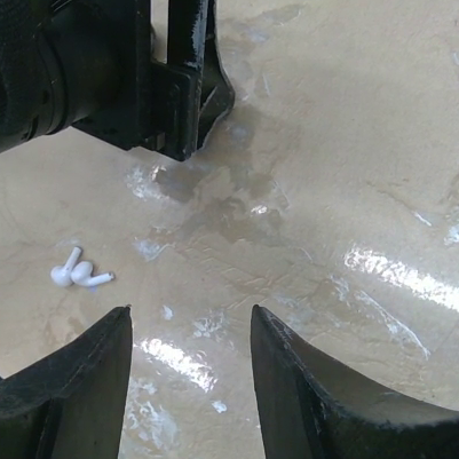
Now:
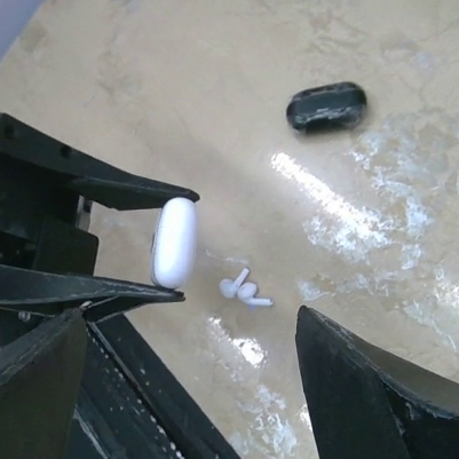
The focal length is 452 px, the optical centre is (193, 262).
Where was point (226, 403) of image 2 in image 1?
hidden
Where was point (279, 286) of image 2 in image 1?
[117, 255]
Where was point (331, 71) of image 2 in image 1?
hidden
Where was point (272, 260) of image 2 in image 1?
[103, 229]
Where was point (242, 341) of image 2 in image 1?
hidden
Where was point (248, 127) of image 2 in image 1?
hidden
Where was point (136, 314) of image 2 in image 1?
out of view
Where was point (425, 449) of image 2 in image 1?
on the gripper
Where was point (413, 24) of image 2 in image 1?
out of view
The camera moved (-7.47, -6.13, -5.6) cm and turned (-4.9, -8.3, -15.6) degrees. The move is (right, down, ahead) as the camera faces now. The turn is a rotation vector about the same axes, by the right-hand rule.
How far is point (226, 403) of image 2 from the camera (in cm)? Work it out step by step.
Same point in image 1: hidden, so can't triangulate
Depth by eye ~ 38.7 cm
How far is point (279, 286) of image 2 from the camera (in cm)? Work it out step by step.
Same point in image 1: (117, 255)
Lens distortion: small
Corrected for the turn = (117, 255) rotated by (4.9, 8.3, 15.6) degrees = (192, 206)
Disparity in x = 192 - 279 = -87 px
Pixels from centre = 192 - 193 = -1 px
Depth = (focal length * move right - pixels from centre * move ahead) / disparity = (452 * (-7.47) - (-1) * (-5.6)) / (-87) = (-3376.44 - 5.6) / (-87) = -3382.04 / (-87) = 38.9 cm
